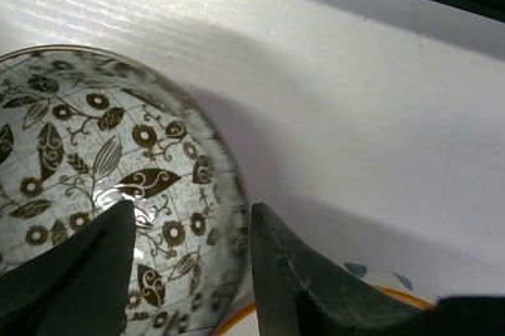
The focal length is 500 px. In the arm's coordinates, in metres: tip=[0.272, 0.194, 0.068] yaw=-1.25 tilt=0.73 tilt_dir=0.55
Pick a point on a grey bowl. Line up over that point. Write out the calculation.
Grey bowl: at (47, 168)
Where the gripper would land: (220, 180)
Gap right in the picture: about -0.071 m
Gap up in the picture: about 0.003 m
Picture right, in the arm's axes = (cos(yaw), sin(yaw)) = (cos(-1.25), sin(-1.25)) = (0.315, -0.949)
Picture up, in the arm's axes = (-sin(yaw), cos(yaw)) = (0.949, 0.315)
Move = gap right * picture right + gap up * picture up = -0.071 * (0.315, -0.949) + 0.003 * (0.949, 0.315) = (-0.020, 0.068) m
Target = tip + move = (0.272, 0.194) + (-0.020, 0.068) = (0.252, 0.262) m
Distance to move = sqrt((-0.020)^2 + 0.068^2) = 0.071 m
Lined up already (within 0.02 m)? 0.071 >= 0.02, so no
